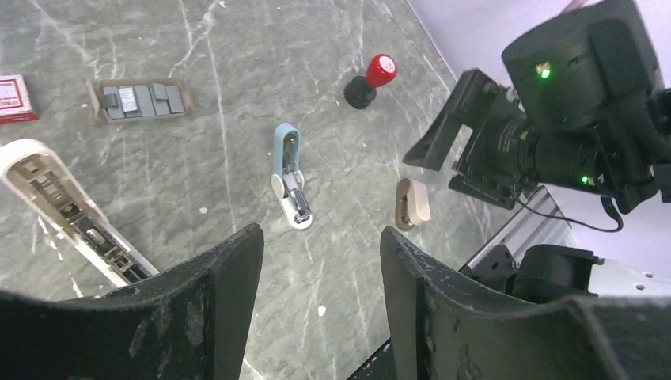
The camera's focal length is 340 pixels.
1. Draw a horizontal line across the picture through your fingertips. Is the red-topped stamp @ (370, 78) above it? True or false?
true
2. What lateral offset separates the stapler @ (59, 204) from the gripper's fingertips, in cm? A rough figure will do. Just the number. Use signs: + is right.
-18
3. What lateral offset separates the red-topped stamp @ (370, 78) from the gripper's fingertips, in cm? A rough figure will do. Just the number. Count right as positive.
5
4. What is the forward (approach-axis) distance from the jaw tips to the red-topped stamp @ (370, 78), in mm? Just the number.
304
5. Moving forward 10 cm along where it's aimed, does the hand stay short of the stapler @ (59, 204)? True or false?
false
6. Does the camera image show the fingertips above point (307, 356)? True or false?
true
